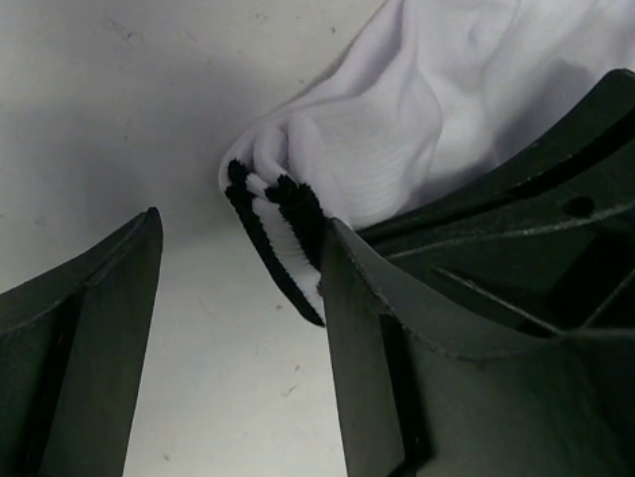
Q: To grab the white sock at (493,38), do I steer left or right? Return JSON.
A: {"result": "right"}
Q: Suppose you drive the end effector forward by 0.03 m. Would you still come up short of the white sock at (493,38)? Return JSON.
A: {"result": true}
